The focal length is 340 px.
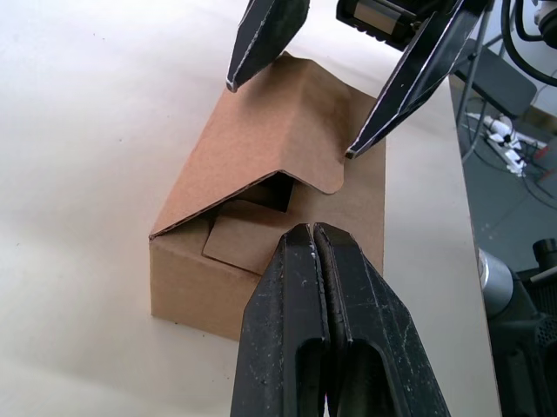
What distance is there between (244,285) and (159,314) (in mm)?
48

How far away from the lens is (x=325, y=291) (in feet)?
0.225

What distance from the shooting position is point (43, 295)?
125 millimetres

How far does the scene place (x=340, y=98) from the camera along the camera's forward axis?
0.430ft

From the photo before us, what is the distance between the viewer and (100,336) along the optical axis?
0.401 ft

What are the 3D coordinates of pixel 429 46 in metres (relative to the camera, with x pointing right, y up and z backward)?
(0.049, 0.053, -0.111)

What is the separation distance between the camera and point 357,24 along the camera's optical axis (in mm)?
151

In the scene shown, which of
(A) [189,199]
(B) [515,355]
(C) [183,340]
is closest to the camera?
(A) [189,199]

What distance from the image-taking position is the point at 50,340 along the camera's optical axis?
117 mm

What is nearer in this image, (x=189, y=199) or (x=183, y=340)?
(x=189, y=199)

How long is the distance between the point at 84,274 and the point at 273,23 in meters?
0.119

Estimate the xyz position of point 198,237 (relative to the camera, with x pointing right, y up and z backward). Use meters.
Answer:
(-0.022, -0.008, -0.095)

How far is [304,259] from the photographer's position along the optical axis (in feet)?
0.246

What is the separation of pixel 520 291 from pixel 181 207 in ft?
1.224

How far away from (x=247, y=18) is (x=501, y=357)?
32.5 centimetres

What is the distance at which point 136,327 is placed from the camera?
12.7 centimetres

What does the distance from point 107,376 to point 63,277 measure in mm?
42

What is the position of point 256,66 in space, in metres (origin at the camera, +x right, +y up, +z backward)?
(-0.008, 0.051, -0.122)

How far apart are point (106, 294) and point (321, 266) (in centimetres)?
9.4

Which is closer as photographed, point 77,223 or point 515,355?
point 77,223

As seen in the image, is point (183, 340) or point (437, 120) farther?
point (437, 120)

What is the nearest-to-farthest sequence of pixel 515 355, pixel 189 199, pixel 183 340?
pixel 189 199 < pixel 183 340 < pixel 515 355

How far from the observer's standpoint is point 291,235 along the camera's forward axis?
8.9cm
